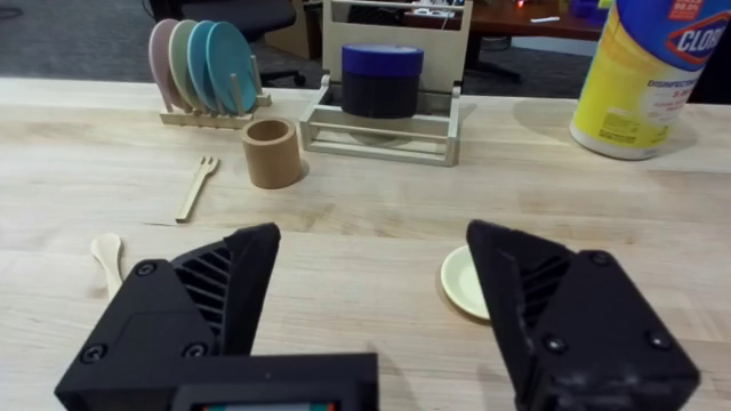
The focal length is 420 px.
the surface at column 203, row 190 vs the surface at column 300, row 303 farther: The surface at column 203, row 190
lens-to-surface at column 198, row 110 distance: 55.0 cm
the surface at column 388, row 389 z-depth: 28.8 cm
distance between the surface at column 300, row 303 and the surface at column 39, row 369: 18.9 cm
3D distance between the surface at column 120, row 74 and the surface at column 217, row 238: 283.8 cm
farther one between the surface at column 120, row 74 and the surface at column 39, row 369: The surface at column 120, row 74
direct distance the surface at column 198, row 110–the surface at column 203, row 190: 14.9 cm
